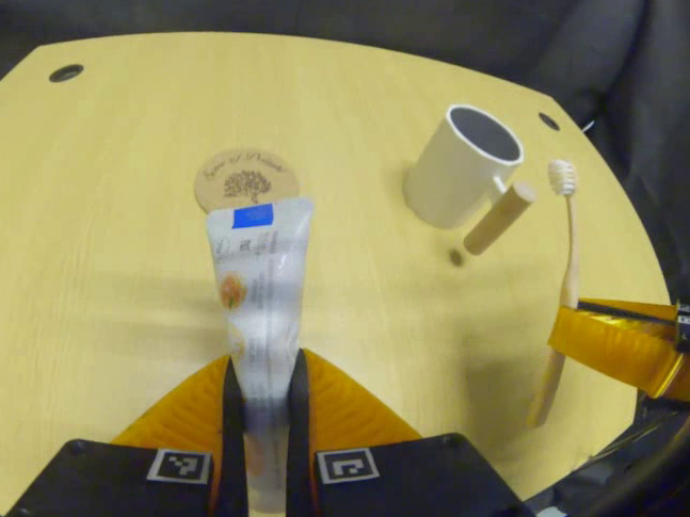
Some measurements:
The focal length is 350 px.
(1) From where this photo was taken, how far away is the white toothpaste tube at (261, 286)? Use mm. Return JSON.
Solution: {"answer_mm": 111}
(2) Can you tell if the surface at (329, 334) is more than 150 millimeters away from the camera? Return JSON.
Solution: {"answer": true}
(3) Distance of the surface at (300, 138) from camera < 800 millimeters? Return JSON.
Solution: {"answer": true}
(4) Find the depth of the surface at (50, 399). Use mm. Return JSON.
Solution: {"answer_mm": 151}
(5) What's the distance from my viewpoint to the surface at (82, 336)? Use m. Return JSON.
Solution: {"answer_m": 0.184}
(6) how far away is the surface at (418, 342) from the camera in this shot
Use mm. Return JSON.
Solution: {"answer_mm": 267}
